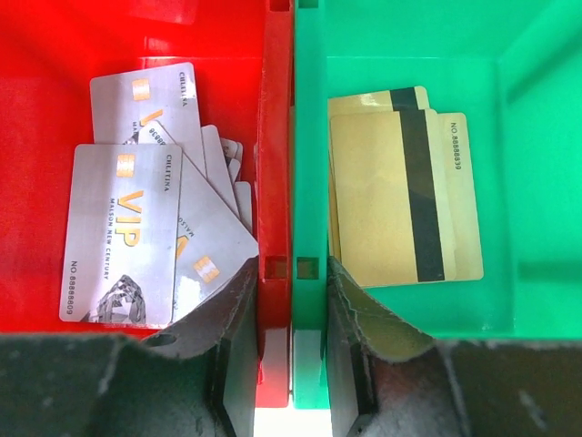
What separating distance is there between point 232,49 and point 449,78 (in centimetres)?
11.5

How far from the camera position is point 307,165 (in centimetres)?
12.4

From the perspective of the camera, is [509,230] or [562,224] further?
[509,230]

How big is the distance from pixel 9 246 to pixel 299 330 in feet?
0.39

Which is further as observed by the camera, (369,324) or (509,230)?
(509,230)

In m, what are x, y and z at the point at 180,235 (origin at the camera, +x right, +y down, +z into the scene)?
(-0.052, 0.008, 0.185)

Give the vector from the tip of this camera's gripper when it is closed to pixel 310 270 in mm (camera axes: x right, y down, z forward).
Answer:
(5, -2, -31)

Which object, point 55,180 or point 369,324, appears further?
point 55,180

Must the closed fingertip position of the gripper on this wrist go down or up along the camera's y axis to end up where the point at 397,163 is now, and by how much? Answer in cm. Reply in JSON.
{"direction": "up", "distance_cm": 4.5}

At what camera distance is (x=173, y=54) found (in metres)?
0.20

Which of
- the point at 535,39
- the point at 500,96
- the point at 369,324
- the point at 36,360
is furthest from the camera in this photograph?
the point at 500,96

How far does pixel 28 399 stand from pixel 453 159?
7.98 inches

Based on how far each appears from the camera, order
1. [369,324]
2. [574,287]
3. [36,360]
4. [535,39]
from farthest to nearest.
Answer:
[535,39] > [574,287] > [369,324] > [36,360]

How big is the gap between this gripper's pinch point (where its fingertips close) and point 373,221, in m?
0.06

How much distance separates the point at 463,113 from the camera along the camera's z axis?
20.4 cm

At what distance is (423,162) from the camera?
0.20m

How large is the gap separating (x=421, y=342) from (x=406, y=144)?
0.476ft

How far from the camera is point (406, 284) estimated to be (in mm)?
187

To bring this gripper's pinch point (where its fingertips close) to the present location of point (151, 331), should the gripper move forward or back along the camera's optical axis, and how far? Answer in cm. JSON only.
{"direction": "forward", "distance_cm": 2.8}

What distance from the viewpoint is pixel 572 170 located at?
0.16 metres

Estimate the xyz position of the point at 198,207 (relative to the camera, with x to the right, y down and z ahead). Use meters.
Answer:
(-0.044, -0.005, 0.187)

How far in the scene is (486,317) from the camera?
18.9 centimetres

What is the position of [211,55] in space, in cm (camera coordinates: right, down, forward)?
(-4.1, -8.3, 20.2)

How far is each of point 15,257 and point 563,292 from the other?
0.22 m

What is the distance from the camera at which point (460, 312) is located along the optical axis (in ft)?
0.62

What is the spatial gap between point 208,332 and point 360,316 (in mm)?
33

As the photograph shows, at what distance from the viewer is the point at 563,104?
0.531 feet
